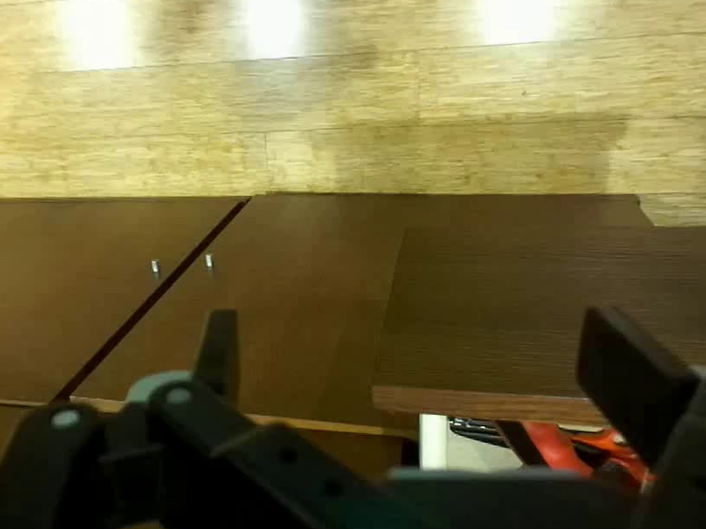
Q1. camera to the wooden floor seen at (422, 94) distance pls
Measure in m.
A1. 1.19

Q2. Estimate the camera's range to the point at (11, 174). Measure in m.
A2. 1.37

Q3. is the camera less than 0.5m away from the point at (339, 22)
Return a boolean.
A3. false

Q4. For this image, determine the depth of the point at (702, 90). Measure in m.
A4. 1.13

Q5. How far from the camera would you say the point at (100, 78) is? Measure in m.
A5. 1.26

